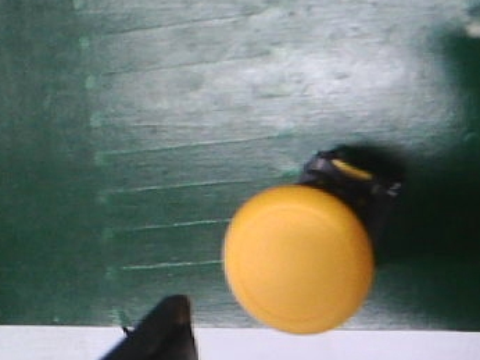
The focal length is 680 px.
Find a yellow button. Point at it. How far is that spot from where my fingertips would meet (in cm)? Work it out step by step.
Where the fingertips would meet: at (358, 344), depth ≈ 11.7 cm
Yellow button: at (297, 259), depth ≈ 18.0 cm
Ahead = object depth − fingertip depth = 18.0 − 11.7 = 6.3 cm
Right of the fingertips ≈ -1.4 cm
Down from the fingertips ≈ -0.5 cm
Straight-line distance = √(ahead² + right² + down²) = √(6.3² + (-1.4)² + (-0.5)²) = 6.5 cm
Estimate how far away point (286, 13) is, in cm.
23.3
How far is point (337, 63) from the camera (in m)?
0.232
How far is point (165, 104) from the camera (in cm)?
24.7
